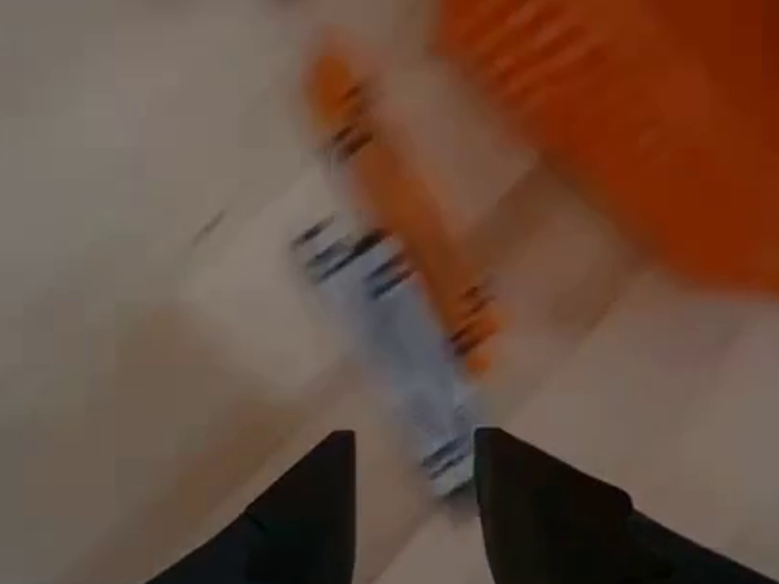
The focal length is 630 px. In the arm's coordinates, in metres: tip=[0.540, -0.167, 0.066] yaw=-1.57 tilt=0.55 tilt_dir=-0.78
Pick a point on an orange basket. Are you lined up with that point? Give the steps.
Orange basket: pixel (756, 116)
Going straight down, the gripper lands at: (321, 426)
Gap right in the image ~ 0.148 m
Gap up in the image ~ 0.098 m
Image right, in the arm's axes = (cos(yaw), sin(yaw)) = (cos(-1.57), sin(-1.57)) = (0.001, -1.000)
Image up, in the arm's axes = (-sin(yaw), cos(yaw)) = (1.000, 0.001)
Move = gap right * image right + gap up * image up = 0.148 * (0.001, -1.000) + 0.098 * (1.000, 0.001) = (0.098, -0.148) m
Goal = tip + move = (0.540, -0.167) + (0.098, -0.148) = (0.638, -0.315) m
Length of the move = sqrt(0.098**2 + (-0.148)**2) = 0.178 m
Lined up (within 0.02 m)? 0.178 >= 0.02, so no
